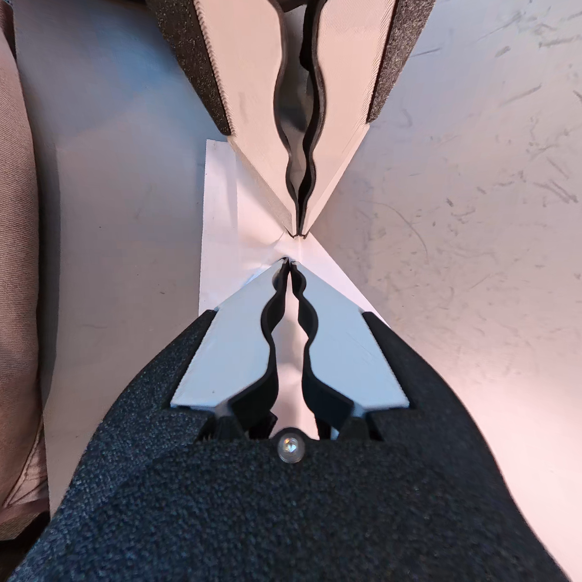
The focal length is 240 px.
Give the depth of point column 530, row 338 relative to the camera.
About 15.7 centimetres.
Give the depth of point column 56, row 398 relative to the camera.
About 15.4 centimetres.
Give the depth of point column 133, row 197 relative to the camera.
About 15.2 centimetres.
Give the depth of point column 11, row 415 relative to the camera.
About 14.0 centimetres.
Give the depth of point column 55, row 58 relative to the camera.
About 14.9 centimetres.
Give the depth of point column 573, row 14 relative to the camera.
About 15.2 centimetres.
